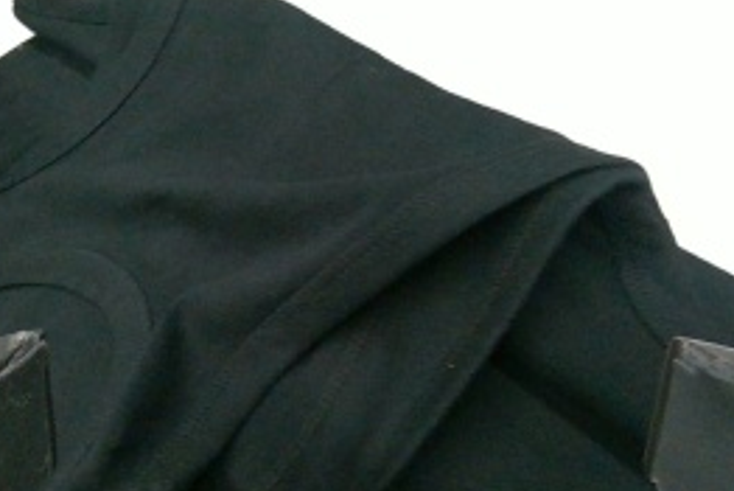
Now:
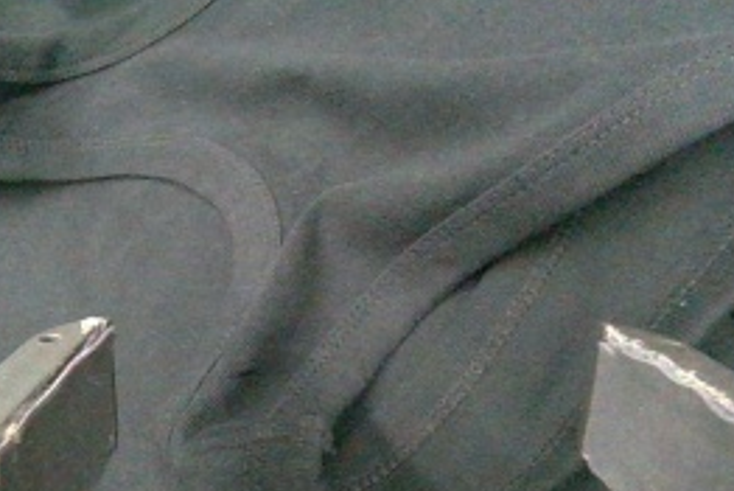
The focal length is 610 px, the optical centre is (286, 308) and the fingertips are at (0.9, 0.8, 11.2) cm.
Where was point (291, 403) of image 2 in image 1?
[154, 471]
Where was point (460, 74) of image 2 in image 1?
[282, 194]
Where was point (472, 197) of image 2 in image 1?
[292, 293]
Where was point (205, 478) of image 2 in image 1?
out of view
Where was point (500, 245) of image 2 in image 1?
[320, 328]
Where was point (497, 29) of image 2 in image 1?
[313, 155]
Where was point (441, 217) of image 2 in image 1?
[272, 309]
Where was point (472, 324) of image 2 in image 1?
[305, 392]
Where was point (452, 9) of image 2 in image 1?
[283, 138]
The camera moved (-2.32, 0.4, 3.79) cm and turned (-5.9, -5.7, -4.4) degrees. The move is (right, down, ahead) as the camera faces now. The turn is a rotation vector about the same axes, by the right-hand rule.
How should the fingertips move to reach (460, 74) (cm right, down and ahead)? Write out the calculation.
In image 1: (282, 194)
Lens distortion: small
Corrected for the turn = (282, 194) rotated by (5.9, 5.7, 4.4) degrees = (355, 129)
Disparity in x = 355 − 460 = -105 px
Pixels from centre = 355 − 286 = 69 px
Depth = (focal length × move right − pixels from centre × move ahead) ÷ disparity = (610 × (-2.32) − 69 × 3.79) ÷ (-105) = (-1415.2 − 261.51) ÷ (-105) = -1676.71 ÷ (-105) = 16.0 cm
Right of the camera = (x − centre x) × depth ÷ focal length = (460 − 286) × 16.0 ÷ 610 = 4.6 cm
Down from the camera = (y − centre y) × depth ÷ focal length = (74 − 308) × 16.0 ÷ 610 = -6.1 cm
From the fingertips = (right, down, depth) − fingertips = (4.6, -6.1, 16.0) − (0.9, 0.8, 11.2) = (3.7, -6.9, 4.8) cm
Between the fingers? no
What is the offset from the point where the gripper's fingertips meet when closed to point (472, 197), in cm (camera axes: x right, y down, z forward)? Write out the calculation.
In image 1: (292, 293)
Lens distortion: small
Corrected for the turn = (292, 293) rotated by (5.9, 5.7, 4.4) degrees = (357, 232)
Disparity in x = 357 − 472 = -115 px
Pixels from centre = 357 − 286 = 71 px
Depth = (focal length × move right − pixels from centre × move ahead) ÷ disparity = (610 × (-2.32) − 71 × 3.79) ÷ (-115) = (-1415.2 − 269.09) ÷ (-115) = -1684.29 ÷ (-115) = 14.6 cm
Right of the camera = (x − centre x) × depth ÷ focal length = (472 − 286) × 14.6 ÷ 610 = 4.5 cm
Down from the camera = (y − centre y) × depth ÷ focal length = (197 − 308) × 14.6 ÷ 610 = -2.7 cm
From the fingertips = (right, down, depth) − fingertips = (4.5, -2.7, 14.6) − (0.9, 0.8, 11.2) = (3.6, -3.5, 3.4) cm
Between the fingers? no
